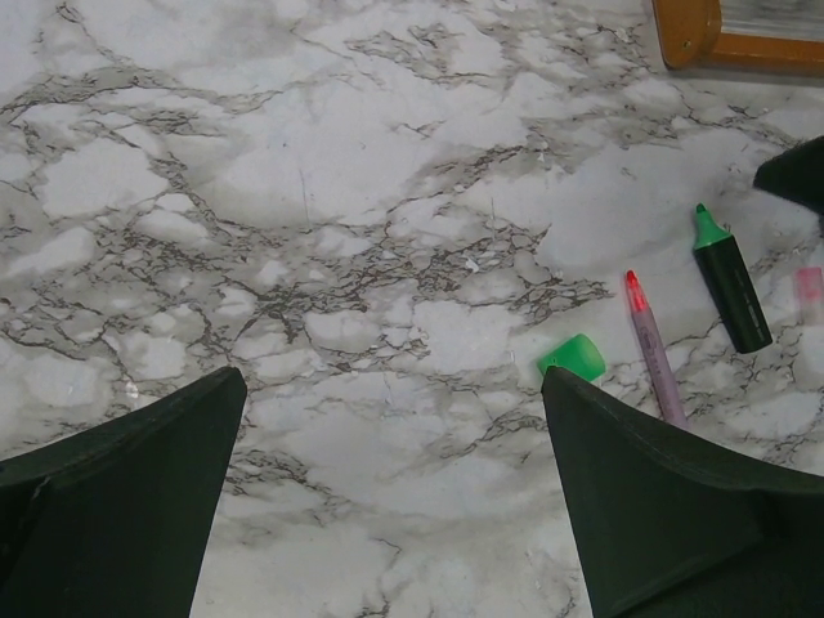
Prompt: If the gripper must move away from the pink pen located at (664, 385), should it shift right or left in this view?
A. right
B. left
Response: B

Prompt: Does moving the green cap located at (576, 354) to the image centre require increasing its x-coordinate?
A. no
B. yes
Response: A

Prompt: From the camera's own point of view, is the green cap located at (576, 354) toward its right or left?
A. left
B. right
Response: B

